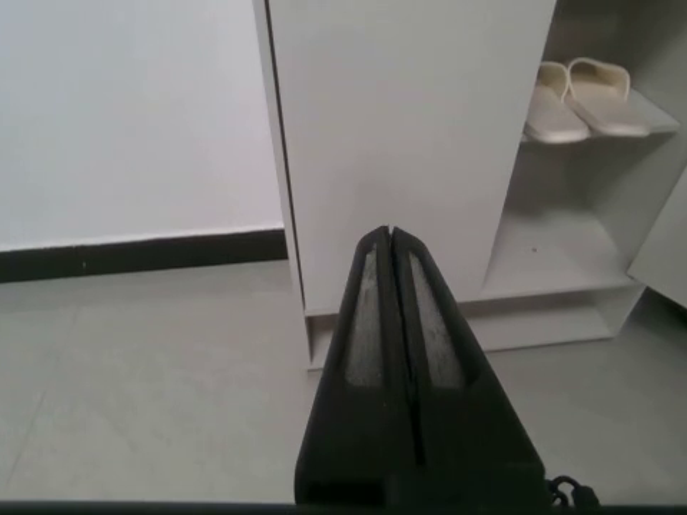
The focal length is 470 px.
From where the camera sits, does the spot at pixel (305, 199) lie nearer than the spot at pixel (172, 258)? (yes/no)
yes
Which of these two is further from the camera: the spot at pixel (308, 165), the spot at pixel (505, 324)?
spot at pixel (505, 324)
